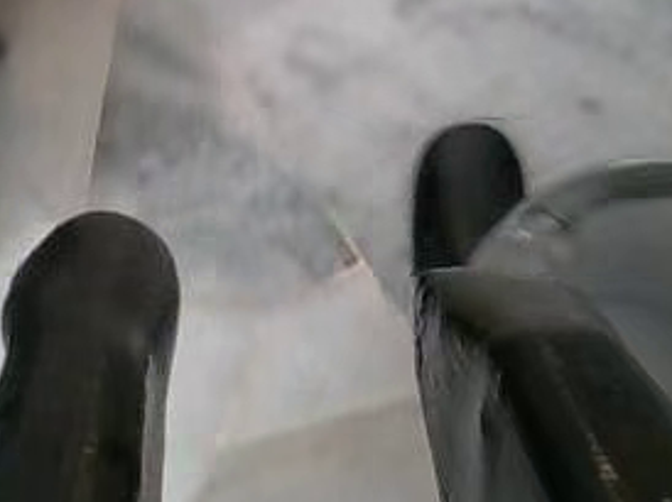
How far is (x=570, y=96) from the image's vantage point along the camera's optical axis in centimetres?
62.8

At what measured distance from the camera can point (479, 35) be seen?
0.63 meters

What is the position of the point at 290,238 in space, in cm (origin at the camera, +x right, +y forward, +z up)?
(-3.0, 63.1, 0.8)

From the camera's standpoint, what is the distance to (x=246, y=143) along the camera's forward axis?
62.9 centimetres

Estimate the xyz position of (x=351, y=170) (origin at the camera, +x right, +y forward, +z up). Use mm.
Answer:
(9, 629, 51)

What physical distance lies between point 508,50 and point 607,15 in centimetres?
6.2

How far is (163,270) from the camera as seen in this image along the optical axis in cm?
9.4

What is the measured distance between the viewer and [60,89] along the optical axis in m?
0.63

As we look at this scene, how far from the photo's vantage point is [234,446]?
63.8 cm

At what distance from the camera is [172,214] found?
631 mm

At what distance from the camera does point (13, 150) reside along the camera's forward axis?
630mm

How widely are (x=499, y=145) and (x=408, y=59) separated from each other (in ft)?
0.25

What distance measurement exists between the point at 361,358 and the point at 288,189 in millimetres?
116

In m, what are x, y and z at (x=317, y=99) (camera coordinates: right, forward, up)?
(-0.012, 0.627, 0.095)

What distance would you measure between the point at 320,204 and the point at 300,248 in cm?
3.0

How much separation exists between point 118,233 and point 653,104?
0.58 meters

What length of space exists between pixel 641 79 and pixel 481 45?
98mm

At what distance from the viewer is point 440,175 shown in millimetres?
610
